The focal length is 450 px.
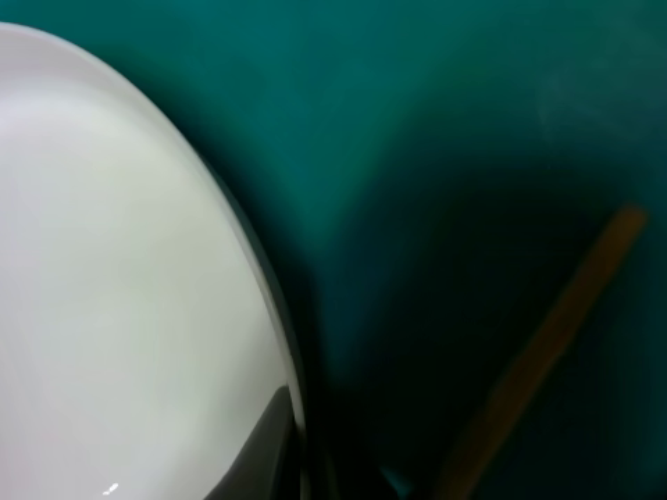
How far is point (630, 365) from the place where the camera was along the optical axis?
8.2cm

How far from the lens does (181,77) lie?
107 mm

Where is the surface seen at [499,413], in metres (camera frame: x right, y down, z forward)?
(0.032, 0.032, 0.090)

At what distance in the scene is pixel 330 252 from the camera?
9.8 cm

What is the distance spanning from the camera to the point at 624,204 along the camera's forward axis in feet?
0.261

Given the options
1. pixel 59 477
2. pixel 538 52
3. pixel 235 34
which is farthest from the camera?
pixel 59 477

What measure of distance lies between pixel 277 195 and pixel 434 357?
0.157ft

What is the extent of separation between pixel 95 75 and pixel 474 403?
0.368ft

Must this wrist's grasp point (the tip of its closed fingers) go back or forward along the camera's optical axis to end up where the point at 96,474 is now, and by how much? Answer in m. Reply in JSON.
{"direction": "forward", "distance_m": 0.029}

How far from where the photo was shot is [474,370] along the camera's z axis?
0.091 metres

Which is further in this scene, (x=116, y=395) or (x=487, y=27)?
(x=116, y=395)

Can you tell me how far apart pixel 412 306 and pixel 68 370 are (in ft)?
0.326

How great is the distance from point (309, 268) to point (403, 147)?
3.2 centimetres

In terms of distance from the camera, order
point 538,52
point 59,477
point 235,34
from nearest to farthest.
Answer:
point 538,52 → point 235,34 → point 59,477

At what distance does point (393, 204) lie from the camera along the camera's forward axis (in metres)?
0.092

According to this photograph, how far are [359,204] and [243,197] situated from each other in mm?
27

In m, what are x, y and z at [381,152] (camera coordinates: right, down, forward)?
(0.010, -0.020, 0.092)

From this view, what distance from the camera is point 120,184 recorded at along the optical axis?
0.112m

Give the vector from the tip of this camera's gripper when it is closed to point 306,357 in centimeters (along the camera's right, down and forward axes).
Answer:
(0.0, -1.0, 0.7)

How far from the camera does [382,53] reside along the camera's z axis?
9.0 centimetres

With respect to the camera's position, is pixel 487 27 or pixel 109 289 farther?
pixel 109 289

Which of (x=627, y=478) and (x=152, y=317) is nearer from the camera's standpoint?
(x=627, y=478)

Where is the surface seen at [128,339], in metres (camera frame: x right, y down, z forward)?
(-0.054, 0.024, 0.115)

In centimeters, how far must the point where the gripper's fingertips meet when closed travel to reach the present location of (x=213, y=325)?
2.9

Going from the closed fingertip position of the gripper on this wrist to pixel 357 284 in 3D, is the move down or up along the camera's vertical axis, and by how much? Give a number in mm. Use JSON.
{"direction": "up", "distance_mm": 27}

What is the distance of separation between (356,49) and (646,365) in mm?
79

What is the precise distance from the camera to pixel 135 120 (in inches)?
4.14
